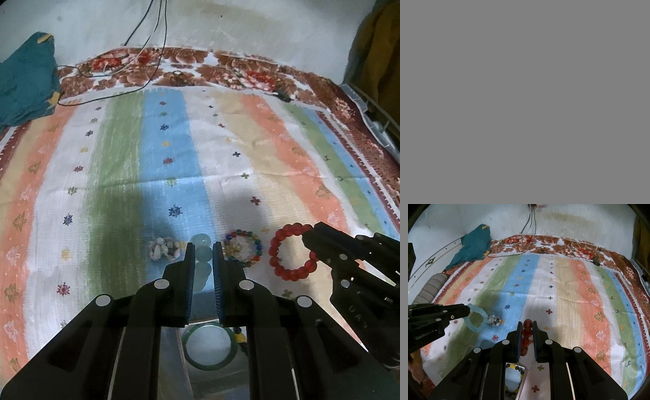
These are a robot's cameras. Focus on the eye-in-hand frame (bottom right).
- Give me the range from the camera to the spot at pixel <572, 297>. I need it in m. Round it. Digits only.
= 0.32
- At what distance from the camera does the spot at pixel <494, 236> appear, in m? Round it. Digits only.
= 0.80
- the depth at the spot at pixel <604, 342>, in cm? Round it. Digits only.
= 20
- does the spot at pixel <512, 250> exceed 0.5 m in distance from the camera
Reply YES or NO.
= YES.
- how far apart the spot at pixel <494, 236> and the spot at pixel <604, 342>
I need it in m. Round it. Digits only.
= 1.22
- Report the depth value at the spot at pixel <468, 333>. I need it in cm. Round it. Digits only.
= 25
